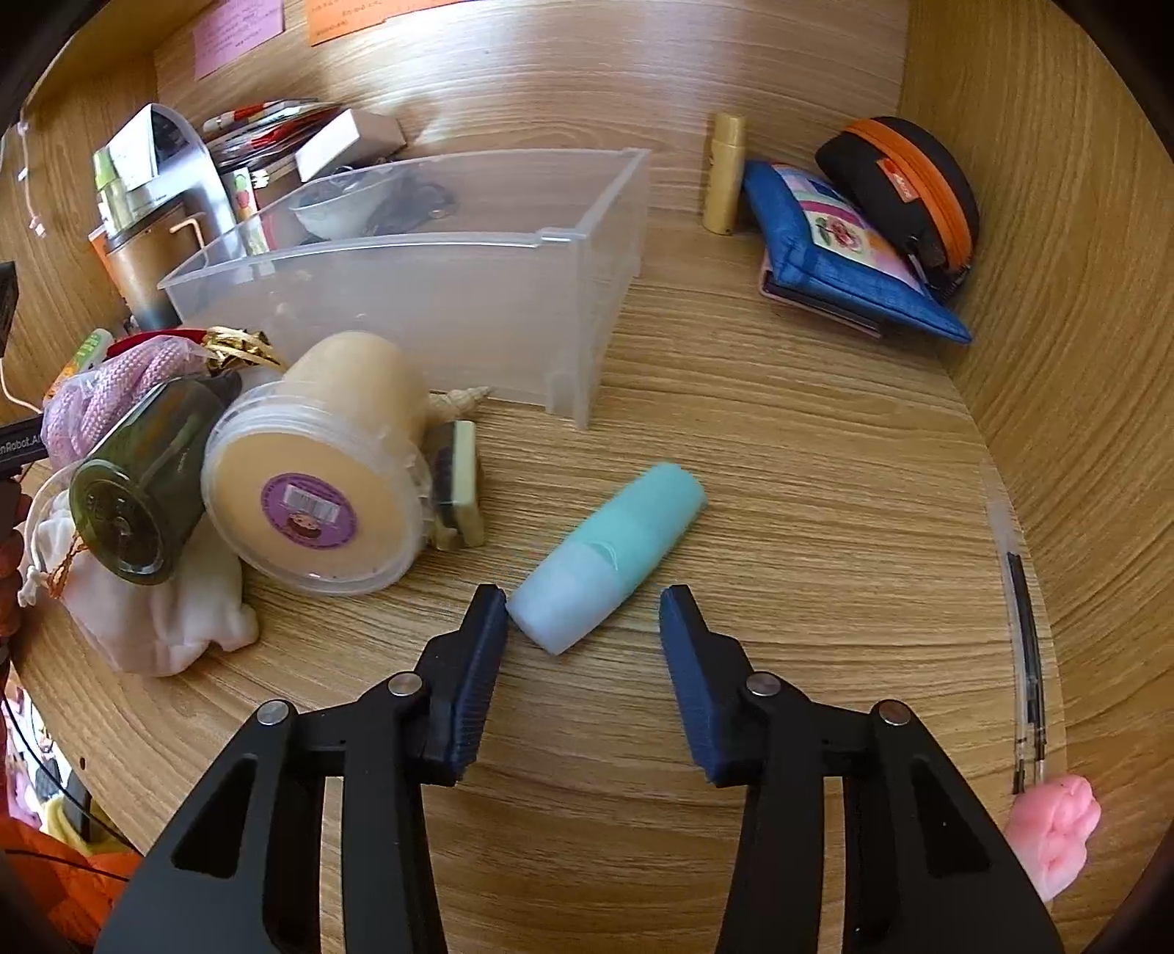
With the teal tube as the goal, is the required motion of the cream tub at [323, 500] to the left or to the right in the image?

right

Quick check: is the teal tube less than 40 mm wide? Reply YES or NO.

YES

